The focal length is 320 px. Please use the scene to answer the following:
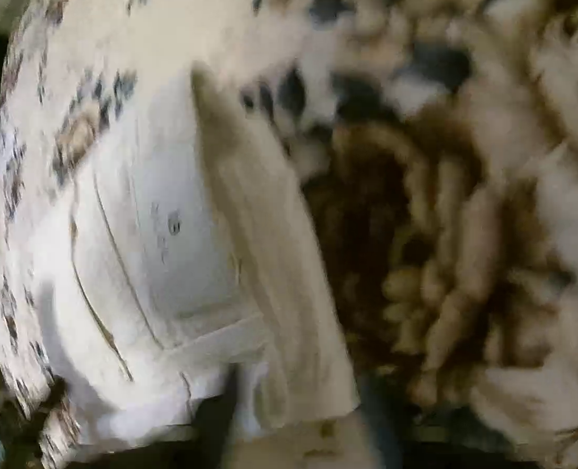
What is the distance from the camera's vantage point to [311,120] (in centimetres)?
18.4

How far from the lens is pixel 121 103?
11.01 inches

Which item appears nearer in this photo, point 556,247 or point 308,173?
point 556,247

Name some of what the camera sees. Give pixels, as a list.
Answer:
- waistband [177,243]

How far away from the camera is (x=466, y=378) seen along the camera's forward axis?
0.481ft

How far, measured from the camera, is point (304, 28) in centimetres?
18.4

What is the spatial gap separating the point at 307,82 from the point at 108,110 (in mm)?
232

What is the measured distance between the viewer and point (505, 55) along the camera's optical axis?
0.426ft

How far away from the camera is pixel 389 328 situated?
16.7 cm

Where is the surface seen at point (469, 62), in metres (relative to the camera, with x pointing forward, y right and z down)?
(0.140, 0.096, -0.100)

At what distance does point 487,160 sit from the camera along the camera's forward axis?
5.51 inches

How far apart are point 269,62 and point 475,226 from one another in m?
0.161

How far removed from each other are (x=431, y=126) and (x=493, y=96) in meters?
0.040

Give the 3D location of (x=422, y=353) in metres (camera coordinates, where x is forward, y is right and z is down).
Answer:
(0.159, 0.073, 0.063)

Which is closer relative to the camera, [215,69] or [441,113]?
[441,113]

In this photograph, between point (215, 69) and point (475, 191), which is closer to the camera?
point (475, 191)

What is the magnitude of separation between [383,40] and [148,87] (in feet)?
0.670

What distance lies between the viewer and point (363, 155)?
0.171 metres
